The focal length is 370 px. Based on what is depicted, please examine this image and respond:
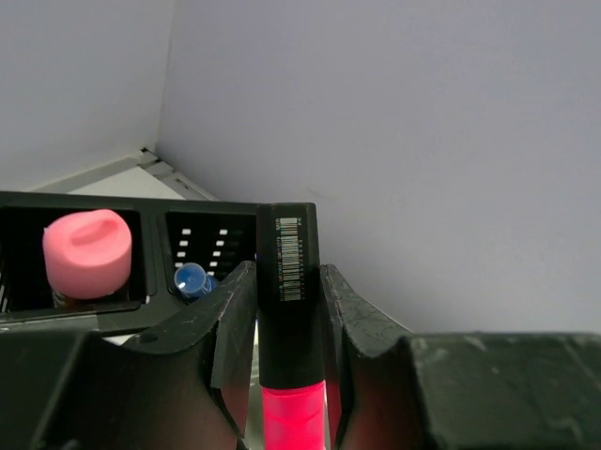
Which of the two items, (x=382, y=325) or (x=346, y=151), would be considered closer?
(x=382, y=325)

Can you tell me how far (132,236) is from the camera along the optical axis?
24.0cm

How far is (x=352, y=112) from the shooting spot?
0.39 meters

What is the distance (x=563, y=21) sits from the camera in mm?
280

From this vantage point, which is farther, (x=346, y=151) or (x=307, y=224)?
(x=346, y=151)

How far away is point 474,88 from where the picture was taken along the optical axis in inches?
12.85

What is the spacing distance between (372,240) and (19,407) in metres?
0.43

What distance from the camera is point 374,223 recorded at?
0.43 meters

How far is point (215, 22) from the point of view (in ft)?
1.36

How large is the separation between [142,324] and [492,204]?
13.05 inches

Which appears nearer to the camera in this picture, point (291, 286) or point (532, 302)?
point (291, 286)

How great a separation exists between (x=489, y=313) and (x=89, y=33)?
0.52m

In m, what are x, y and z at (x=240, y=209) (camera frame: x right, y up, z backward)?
(-0.048, 0.016, -0.282)

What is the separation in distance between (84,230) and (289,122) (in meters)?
0.29

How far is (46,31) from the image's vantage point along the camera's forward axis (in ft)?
1.07

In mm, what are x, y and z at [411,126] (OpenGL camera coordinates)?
(109, 105, -367)

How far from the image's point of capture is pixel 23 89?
1.115 feet

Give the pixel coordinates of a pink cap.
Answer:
(294, 417)

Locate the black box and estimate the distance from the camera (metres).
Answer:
(151, 211), 0.244 metres

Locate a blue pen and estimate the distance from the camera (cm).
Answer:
[192, 279], 20.2 cm
